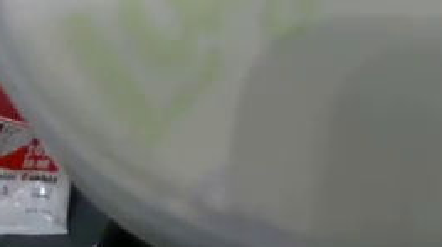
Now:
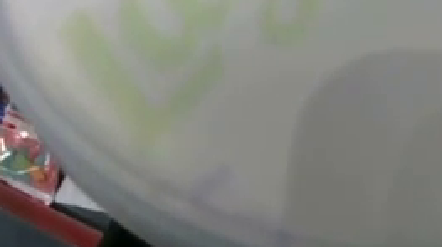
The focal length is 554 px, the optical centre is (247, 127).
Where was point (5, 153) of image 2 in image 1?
out of view
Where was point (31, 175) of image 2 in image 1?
out of view
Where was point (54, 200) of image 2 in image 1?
out of view
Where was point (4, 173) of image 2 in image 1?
out of view
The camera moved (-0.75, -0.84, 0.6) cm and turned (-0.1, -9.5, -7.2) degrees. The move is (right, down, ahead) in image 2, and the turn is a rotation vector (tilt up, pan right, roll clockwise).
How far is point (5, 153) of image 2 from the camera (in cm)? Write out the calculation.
Same point in image 1: out of view, so can't triangulate
Depth by eye ≈ 72.5 cm
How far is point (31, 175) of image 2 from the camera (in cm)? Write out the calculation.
Same point in image 1: out of view, so can't triangulate
Depth by eye ≈ 71.2 cm
